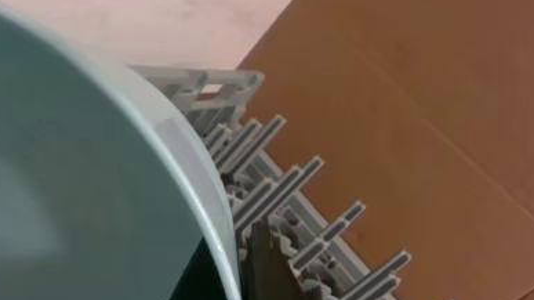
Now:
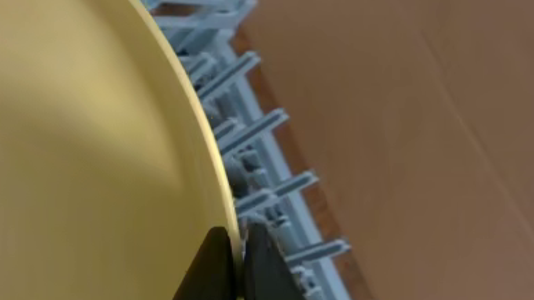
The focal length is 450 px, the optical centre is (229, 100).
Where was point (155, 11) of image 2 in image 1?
[196, 96]
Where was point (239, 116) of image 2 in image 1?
[268, 177]
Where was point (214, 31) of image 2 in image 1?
[232, 107]
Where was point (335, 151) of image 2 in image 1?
[347, 195]
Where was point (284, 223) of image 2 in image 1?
[336, 264]
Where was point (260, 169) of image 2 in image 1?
[299, 222]
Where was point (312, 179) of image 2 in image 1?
[363, 206]
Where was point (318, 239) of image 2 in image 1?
[366, 271]
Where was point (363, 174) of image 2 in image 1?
[378, 208]
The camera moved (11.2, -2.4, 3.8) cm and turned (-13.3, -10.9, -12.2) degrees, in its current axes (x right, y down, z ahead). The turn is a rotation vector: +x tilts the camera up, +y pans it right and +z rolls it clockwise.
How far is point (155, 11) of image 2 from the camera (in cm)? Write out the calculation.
Same point in image 1: (196, 96)
Lens distortion: small
With the camera's turn undone = (196, 96) rotated by (13.3, 10.9, 12.2) degrees = (295, -8)
Shift in x = 295 - 155 = 140 px
Pixels from centre = 295 - 229 = 66 px
Depth = (focal length * move right - pixels from centre * move ahead) / shift = (450 * 11.2 - 66 * 3.8) / 140 = (5040 - 250.8) / 140 = 4789.2 / 140 = 34.2 cm
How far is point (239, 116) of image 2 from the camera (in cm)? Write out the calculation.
Same point in image 1: (268, 177)
Lens distortion: small
With the camera's turn undone = (268, 177) rotated by (13.3, 10.9, 12.2) degrees = (349, 89)
Shift in x = 349 - 239 = 110 px
Pixels from centre = 349 - 229 = 120 px
Depth = (focal length * move right - pixels from centre * move ahead) / shift = (450 * 11.2 - 120 * 3.8) / 110 = (5040 - 456) / 110 = 4584 / 110 = 41.7 cm
